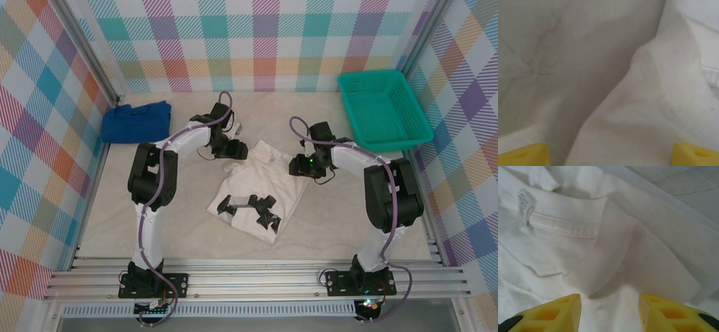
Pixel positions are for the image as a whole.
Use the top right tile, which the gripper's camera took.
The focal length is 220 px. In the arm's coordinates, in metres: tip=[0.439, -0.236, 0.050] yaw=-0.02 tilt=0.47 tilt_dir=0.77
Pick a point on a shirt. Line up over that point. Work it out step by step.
Shirt: at (712, 21)
Spot straight below the gripper: (604, 147)
Error right in the picture: about 0.070 m
Error up in the picture: about 0.059 m
Picture right, in the arm's axes = (cos(yaw), sin(yaw)) = (cos(-0.02), sin(-0.02)) = (1.000, -0.020)
Picture up, in the arm's axes = (-sin(yaw), cos(yaw)) = (0.020, 1.000)
Move = error right * picture right + error up * picture up = 0.070 * (1.000, -0.020) + 0.059 * (0.020, 1.000) = (0.071, 0.058) m
Goal = tip + move = (0.439, -0.236) + (0.071, 0.058) = (0.510, -0.178) m
Length of the move = sqrt(0.071^2 + 0.058^2) = 0.092 m
Lined up before moving (within 0.02 m)? 0.092 >= 0.02, so no
